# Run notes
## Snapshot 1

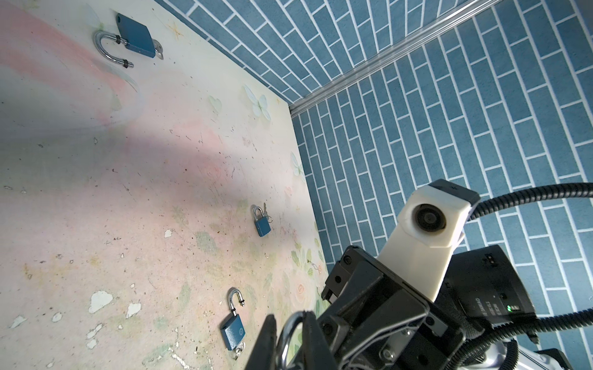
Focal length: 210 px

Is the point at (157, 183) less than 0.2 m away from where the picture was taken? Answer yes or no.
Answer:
No.
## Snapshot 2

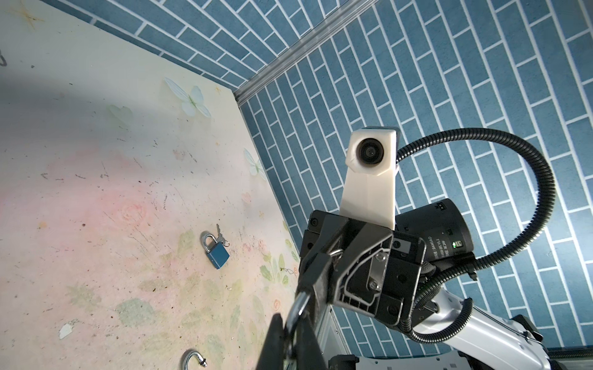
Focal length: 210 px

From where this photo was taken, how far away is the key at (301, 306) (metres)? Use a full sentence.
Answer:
Along the camera's viewing axis, the key at (301, 306) is 0.092 m out.
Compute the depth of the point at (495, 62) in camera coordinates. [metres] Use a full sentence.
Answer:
Measured from the camera, the point at (495, 62) is 0.493 m away.
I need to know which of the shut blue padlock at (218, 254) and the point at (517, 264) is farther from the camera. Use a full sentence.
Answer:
Between the shut blue padlock at (218, 254) and the point at (517, 264), the object deeper in the scene is the point at (517, 264).
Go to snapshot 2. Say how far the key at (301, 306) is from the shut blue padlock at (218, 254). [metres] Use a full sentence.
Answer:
distance from the key at (301, 306) to the shut blue padlock at (218, 254) is roughly 0.341 m
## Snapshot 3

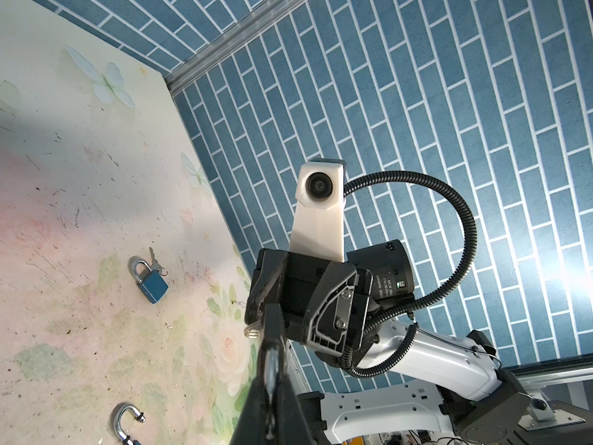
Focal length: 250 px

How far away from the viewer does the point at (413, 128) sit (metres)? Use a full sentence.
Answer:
By my estimate, the point at (413, 128) is 0.637 m from the camera.
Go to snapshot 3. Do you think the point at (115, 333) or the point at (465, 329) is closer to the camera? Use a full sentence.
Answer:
Between the point at (115, 333) and the point at (465, 329), the lens is nearest to the point at (115, 333).
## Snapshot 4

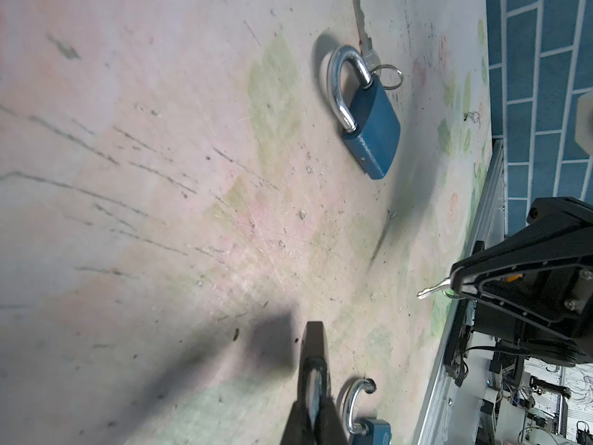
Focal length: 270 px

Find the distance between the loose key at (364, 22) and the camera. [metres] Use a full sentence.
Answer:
The loose key at (364, 22) is at a depth of 0.156 m.
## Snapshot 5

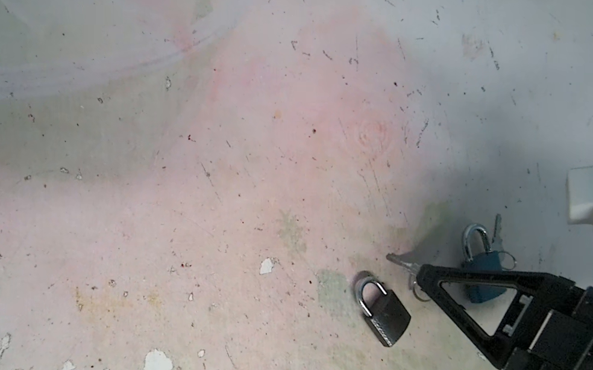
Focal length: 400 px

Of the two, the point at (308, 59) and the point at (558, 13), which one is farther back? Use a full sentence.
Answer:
Comparing the point at (558, 13) and the point at (308, 59), the more distant object is the point at (558, 13).
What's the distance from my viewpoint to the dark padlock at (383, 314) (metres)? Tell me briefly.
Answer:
The depth of the dark padlock at (383, 314) is 0.325 m.
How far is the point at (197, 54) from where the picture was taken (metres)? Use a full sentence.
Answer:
From the lens, the point at (197, 54) is about 0.288 m away.
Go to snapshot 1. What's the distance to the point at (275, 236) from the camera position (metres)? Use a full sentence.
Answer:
Along the camera's viewing axis, the point at (275, 236) is 0.524 m out.
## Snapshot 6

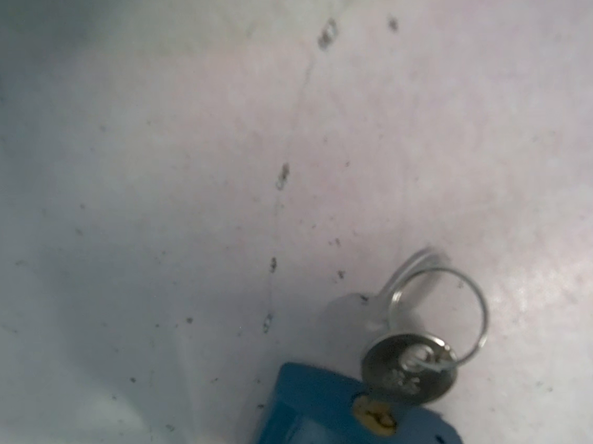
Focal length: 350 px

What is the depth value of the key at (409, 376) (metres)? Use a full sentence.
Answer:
By my estimate, the key at (409, 376) is 0.074 m from the camera.
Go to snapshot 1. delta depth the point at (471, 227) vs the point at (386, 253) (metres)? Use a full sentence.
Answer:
With the point at (386, 253) set to zero depth, the point at (471, 227) sits at 0.438 m.
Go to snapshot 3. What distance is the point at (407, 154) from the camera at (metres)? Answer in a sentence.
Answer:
The distance between the camera and the point at (407, 154) comes out to 0.648 m.
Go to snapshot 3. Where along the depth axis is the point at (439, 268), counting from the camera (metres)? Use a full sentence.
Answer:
The point at (439, 268) appears at a camera distance of 0.688 m.
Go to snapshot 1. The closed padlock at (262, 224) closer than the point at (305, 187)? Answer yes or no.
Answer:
Yes.
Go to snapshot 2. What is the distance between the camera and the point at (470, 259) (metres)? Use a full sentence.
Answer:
The range from the camera to the point at (470, 259) is 0.188 m.
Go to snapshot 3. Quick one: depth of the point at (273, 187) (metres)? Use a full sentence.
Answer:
The image puts the point at (273, 187) at a depth of 0.707 m.
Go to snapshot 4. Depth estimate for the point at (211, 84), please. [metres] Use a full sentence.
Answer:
The camera sees the point at (211, 84) at a depth of 0.096 m.
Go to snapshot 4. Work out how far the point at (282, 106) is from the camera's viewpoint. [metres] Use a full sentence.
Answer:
By my estimate, the point at (282, 106) is 0.118 m from the camera.
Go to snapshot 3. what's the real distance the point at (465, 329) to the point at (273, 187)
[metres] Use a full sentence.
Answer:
As the crow flies, the point at (465, 329) to the point at (273, 187) is 0.634 m.
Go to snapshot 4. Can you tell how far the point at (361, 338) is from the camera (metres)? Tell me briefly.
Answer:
The point at (361, 338) sits 0.177 m from the camera.
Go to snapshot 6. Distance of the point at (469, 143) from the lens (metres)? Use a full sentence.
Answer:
The distance between the lens and the point at (469, 143) is 0.064 m.
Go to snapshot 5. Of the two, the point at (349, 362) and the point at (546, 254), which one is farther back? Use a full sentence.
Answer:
Seen from the camera, of the point at (349, 362) and the point at (546, 254) the further one is the point at (546, 254).
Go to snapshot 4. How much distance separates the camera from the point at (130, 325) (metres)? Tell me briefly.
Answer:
The camera depth at the point at (130, 325) is 0.080 m.
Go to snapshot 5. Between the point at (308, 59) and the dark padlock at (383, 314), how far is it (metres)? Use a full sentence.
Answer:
Going straight from the dark padlock at (383, 314) to the point at (308, 59) covers 0.193 m.
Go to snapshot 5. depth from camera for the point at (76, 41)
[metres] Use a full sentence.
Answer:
From the lens, the point at (76, 41) is about 0.243 m away.
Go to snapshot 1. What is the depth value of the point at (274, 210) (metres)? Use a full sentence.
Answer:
The z-distance from the camera to the point at (274, 210) is 0.548 m.
